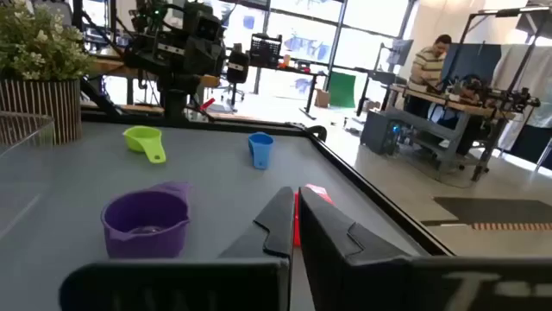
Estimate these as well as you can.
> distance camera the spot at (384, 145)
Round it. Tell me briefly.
The z-distance from the camera to the spot at (384, 145) is 3.31 m.
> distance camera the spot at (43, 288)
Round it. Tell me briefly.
The z-distance from the camera to the spot at (43, 288) is 0.25 m.
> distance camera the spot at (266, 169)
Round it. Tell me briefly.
The z-distance from the camera to the spot at (266, 169) is 0.56 m.
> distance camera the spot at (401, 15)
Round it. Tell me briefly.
The z-distance from the camera to the spot at (401, 15) is 4.29 m.
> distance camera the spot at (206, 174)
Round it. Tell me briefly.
The z-distance from the camera to the spot at (206, 174) is 0.50 m.
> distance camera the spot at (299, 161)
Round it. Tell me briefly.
The z-distance from the camera to the spot at (299, 161) is 0.64 m.
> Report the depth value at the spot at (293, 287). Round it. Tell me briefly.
The spot at (293, 287) has a depth from the camera of 0.30 m.
